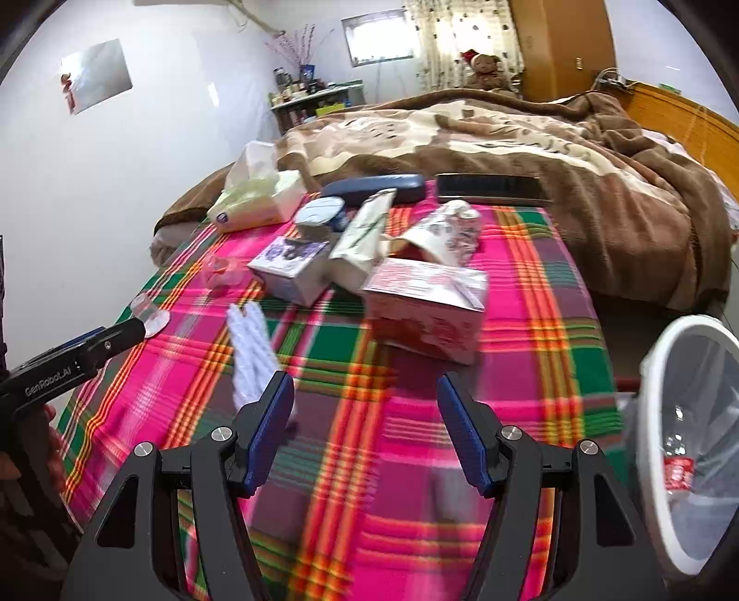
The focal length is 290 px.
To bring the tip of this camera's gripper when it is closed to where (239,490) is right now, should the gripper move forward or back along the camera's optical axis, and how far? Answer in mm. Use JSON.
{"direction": "back", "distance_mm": 69}

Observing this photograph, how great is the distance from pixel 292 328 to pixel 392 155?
496 mm

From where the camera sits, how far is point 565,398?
0.139m

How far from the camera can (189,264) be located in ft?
1.235

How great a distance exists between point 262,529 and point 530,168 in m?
0.673

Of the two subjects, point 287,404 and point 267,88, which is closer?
point 287,404

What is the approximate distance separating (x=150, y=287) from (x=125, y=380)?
18.9 centimetres

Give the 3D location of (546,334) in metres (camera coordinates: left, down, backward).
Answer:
(-0.134, 0.020, -0.175)

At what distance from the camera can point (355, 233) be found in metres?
0.239

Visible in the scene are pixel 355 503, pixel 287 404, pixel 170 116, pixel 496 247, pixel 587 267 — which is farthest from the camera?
pixel 170 116

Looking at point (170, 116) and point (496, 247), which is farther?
point (170, 116)

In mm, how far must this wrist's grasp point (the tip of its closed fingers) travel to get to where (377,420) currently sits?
47

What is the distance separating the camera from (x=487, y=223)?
282mm

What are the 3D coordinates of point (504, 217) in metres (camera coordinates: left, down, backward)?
(-0.162, -0.102, -0.284)

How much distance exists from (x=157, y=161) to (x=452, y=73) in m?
2.291

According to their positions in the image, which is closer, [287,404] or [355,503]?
[287,404]

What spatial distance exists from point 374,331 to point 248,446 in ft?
0.437

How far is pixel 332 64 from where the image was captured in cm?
187.1

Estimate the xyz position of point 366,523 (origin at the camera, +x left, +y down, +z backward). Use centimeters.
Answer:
(-0.2, 11.4, -11.9)

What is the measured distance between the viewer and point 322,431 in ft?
0.542

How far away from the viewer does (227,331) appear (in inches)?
9.83

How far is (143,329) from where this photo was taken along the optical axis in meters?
0.154

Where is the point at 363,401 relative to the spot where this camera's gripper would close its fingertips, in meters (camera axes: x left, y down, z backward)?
(0.000, 0.023, -0.045)

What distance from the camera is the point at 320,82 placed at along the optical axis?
1943mm

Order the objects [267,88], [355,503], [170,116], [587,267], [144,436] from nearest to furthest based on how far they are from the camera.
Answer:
[355,503] → [144,436] → [587,267] → [170,116] → [267,88]

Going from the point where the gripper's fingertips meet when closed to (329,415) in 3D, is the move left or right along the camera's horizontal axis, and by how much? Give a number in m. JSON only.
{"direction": "left", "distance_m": 0.022}

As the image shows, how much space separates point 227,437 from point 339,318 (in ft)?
0.539
